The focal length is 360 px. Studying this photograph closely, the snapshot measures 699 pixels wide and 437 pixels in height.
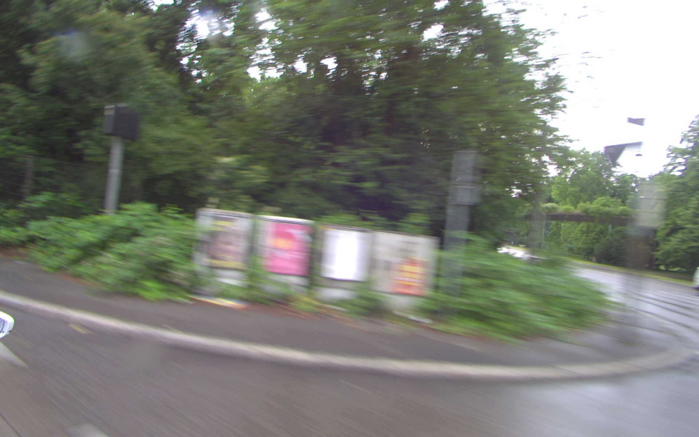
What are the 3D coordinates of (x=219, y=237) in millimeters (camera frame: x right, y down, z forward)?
(-2219, 145, 6058)

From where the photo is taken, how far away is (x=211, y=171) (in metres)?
9.99

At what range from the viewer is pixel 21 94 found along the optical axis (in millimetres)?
8099

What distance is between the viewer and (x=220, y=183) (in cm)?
923

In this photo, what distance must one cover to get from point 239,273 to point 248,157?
15.9ft

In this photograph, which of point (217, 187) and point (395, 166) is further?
point (395, 166)

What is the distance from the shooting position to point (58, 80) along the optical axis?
745cm

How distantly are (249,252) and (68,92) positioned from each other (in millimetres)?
5336

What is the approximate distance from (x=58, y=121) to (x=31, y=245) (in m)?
2.66

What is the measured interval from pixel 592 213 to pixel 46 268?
6518cm

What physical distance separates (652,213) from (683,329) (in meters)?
6.94

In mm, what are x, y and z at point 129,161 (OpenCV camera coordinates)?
(-5259, -1519, 8526)

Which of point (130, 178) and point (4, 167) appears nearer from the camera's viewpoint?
point (130, 178)

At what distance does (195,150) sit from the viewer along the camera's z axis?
1003 centimetres

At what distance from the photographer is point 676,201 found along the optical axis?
163 ft

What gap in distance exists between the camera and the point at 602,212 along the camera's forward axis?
55466mm

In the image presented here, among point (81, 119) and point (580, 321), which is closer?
point (580, 321)

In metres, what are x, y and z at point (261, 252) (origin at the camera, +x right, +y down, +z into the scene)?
(-1.55, 0.41, 6.22)

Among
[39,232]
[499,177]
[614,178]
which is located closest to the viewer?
[39,232]

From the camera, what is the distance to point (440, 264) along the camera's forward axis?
682 cm

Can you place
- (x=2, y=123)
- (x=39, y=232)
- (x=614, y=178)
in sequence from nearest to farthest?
(x=39, y=232) < (x=614, y=178) < (x=2, y=123)

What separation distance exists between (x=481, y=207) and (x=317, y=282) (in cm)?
2026

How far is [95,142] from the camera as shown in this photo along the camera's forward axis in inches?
329
